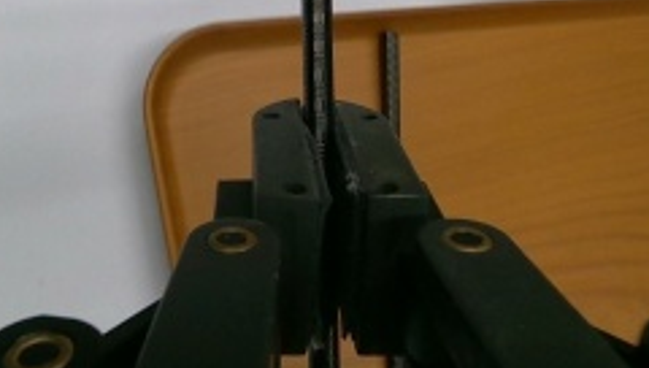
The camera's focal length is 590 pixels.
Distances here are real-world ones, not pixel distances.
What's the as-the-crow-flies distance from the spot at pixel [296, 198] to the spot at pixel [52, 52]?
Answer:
155 mm.
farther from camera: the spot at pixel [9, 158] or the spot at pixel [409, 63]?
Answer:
The spot at pixel [409, 63].
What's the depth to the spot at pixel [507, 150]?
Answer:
255 mm.
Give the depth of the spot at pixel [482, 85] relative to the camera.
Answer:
258 mm.
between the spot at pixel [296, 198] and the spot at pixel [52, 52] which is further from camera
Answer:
The spot at pixel [52, 52].
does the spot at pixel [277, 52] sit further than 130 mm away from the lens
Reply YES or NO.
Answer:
YES.
